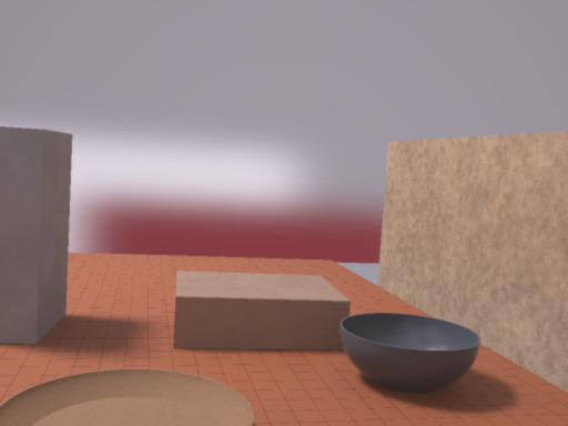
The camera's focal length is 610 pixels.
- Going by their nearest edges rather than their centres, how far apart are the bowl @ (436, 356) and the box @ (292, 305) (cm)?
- 2.9 cm
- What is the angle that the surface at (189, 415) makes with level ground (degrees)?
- 0 degrees
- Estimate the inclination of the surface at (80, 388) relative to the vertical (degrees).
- 50 degrees
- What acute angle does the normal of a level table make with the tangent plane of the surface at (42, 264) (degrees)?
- 0 degrees
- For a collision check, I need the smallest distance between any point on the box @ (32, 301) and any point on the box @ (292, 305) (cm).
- 12.8 cm
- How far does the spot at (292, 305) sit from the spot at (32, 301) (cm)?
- 26.1 cm
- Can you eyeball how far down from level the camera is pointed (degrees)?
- 4 degrees
